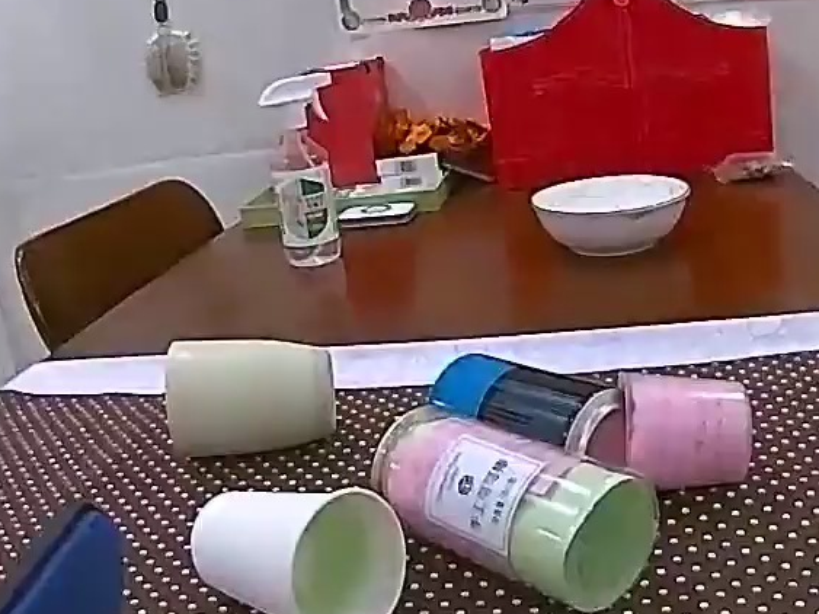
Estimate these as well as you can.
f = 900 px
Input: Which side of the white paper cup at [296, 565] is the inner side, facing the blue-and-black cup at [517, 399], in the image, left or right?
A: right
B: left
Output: A
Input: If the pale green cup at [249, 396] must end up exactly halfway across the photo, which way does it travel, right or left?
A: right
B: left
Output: A
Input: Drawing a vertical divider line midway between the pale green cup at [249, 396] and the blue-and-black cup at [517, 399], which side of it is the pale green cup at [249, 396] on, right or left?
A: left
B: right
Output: A
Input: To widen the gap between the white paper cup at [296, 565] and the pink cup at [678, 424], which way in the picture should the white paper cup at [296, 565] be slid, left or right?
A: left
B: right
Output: A
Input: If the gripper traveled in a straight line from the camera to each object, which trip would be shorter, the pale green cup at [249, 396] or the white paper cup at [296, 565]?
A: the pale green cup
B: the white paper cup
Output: B
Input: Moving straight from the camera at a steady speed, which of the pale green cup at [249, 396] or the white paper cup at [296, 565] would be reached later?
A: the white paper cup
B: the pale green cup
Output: B
